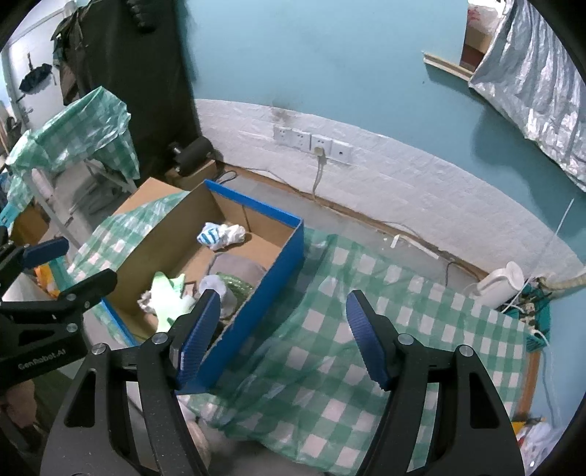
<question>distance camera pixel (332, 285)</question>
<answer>38.3cm.</answer>
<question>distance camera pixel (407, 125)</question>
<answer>56.5cm.</answer>
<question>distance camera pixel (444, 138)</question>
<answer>51.2cm.</answer>
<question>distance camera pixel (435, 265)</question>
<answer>80.6cm.</answer>
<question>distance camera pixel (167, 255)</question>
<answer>39.8cm.</answer>
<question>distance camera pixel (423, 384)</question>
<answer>4.8cm.</answer>
